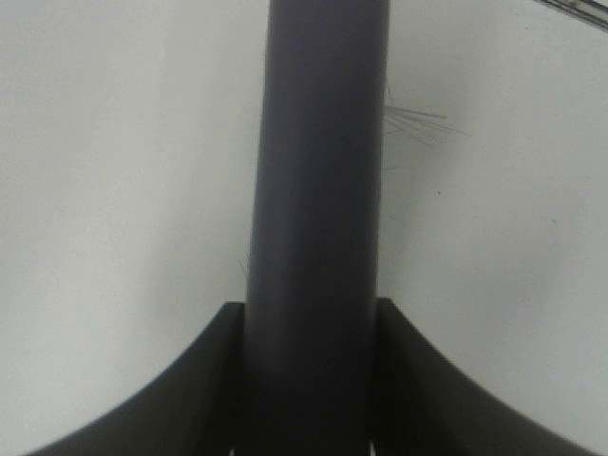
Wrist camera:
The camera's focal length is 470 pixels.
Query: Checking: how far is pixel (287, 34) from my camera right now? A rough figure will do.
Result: 11cm
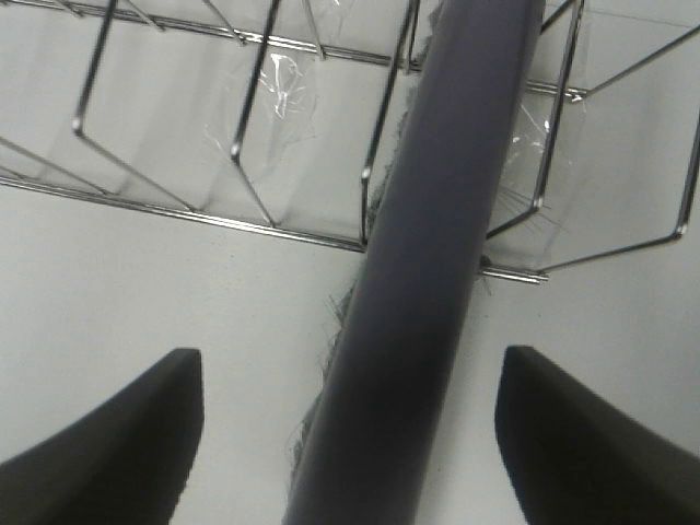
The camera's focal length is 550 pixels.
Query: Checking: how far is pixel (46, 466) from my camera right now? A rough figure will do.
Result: 7cm
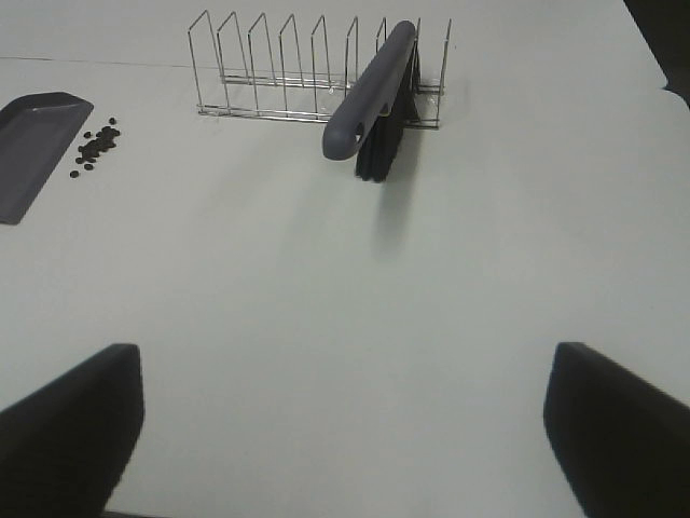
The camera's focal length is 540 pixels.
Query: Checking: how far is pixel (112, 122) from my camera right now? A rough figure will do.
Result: 67cm
